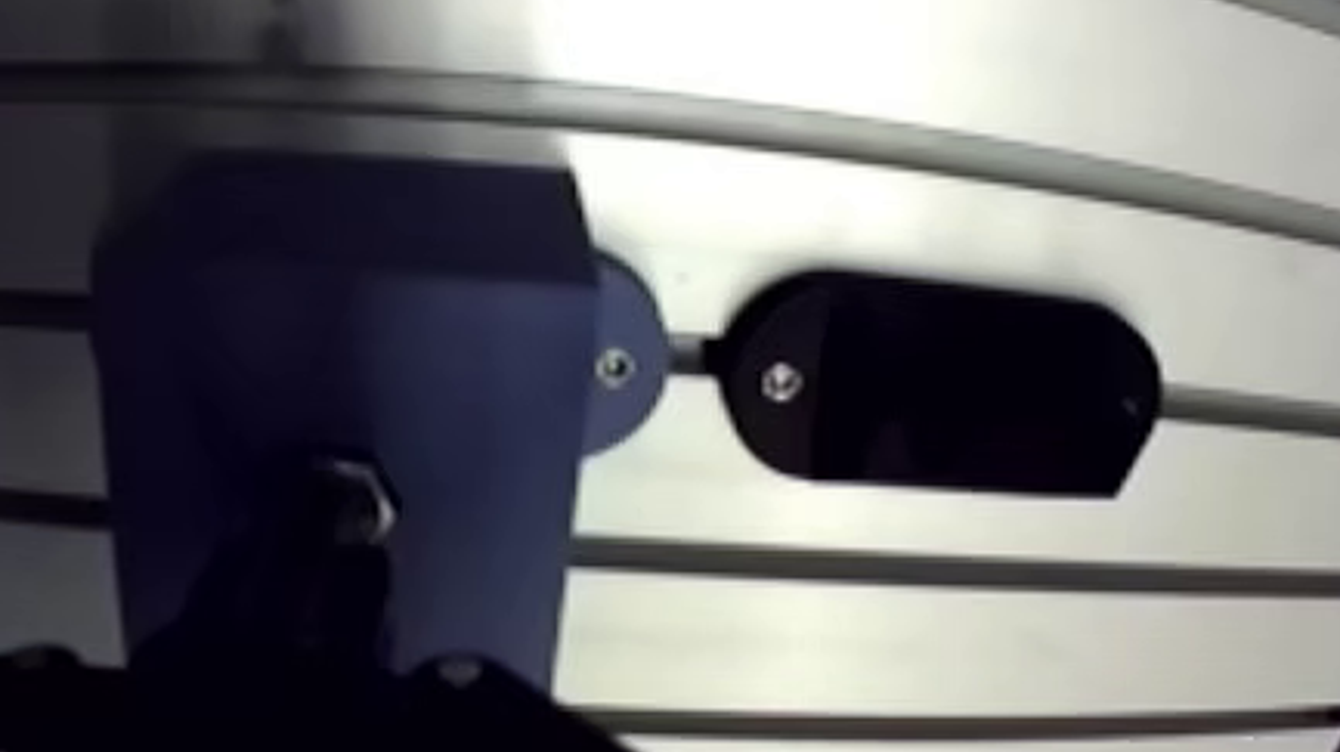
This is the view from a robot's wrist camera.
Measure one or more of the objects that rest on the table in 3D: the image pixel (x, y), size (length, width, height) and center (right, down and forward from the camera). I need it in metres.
1. black plastic part: [824, 376]; [0.098, 0.041, 0.030]; [0.059, 0.002, 0.244] m

